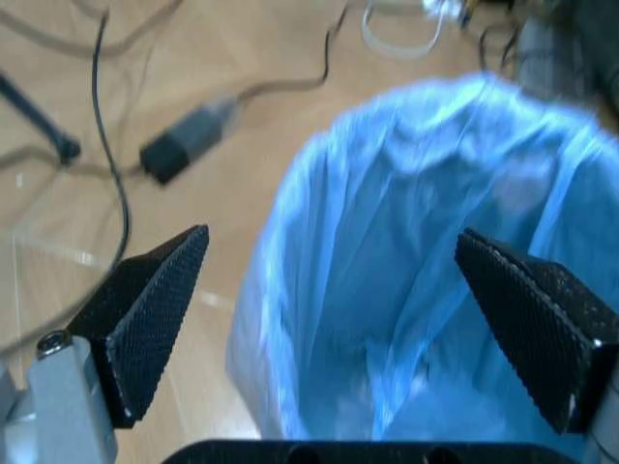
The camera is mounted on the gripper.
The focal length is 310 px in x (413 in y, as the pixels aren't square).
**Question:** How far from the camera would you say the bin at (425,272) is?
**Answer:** 28 cm

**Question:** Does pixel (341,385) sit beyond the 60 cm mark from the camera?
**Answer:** no

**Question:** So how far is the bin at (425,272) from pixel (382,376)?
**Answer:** 12 cm

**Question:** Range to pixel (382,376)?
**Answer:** 35 cm

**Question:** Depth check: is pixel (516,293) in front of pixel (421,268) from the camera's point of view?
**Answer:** yes

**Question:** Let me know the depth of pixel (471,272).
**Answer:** 11 cm

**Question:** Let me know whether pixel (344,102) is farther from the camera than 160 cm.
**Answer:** no

